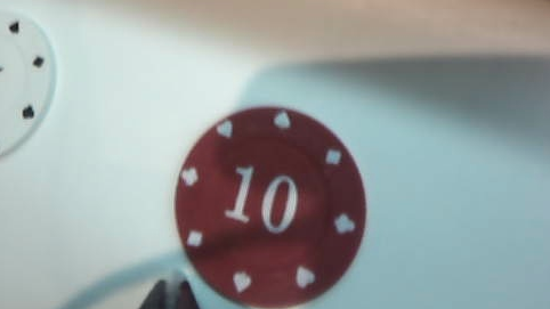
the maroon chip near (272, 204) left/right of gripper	right
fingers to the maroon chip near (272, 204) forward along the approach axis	1.3 cm
